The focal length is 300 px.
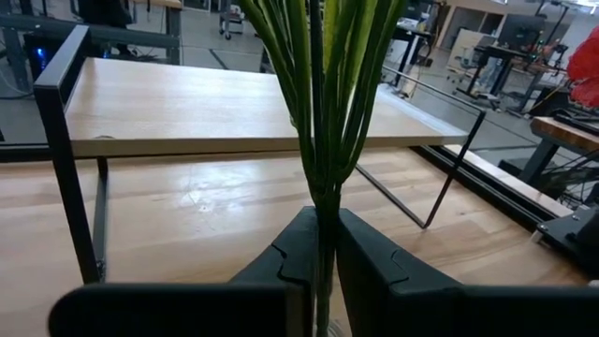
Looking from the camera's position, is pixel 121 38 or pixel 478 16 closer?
pixel 121 38

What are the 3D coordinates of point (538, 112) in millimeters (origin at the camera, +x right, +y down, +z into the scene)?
(3587, -884, 4539)

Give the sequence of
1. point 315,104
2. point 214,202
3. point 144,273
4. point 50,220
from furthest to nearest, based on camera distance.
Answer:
point 214,202, point 50,220, point 144,273, point 315,104

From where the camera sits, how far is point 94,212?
33.1 centimetres

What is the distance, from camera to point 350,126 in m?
0.095

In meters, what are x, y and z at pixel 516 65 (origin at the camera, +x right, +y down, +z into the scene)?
(3.231, -1.598, 4.516)

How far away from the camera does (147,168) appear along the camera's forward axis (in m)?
0.423

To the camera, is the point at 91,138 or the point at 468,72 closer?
the point at 91,138

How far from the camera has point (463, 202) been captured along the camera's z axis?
52.2 cm

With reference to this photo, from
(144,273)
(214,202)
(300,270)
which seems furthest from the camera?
(214,202)

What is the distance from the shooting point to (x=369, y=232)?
0.273ft

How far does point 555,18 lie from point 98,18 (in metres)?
5.556

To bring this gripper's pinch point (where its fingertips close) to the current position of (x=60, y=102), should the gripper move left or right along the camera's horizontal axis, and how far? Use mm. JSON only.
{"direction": "left", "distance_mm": 145}

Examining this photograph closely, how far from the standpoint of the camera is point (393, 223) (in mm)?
431

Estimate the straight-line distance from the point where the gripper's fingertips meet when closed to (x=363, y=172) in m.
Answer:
0.444

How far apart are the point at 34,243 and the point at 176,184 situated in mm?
157

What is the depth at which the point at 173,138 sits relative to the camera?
21.0cm

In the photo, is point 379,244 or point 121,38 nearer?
point 379,244

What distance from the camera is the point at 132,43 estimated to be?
2447mm

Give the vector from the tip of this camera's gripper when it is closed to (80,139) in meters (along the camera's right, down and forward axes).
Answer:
(-0.146, -0.039, 0.076)

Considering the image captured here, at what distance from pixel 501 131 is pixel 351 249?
4.663m

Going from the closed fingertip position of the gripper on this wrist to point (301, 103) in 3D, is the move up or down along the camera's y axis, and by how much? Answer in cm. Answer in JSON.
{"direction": "up", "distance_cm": 3.9}

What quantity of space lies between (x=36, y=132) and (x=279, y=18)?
2385mm

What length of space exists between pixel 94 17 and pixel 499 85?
521.5cm

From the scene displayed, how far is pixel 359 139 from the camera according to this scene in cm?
9.7

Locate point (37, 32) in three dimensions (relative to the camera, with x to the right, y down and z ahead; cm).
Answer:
(-179.4, -94.5, 204.4)

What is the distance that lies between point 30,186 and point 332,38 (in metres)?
0.414
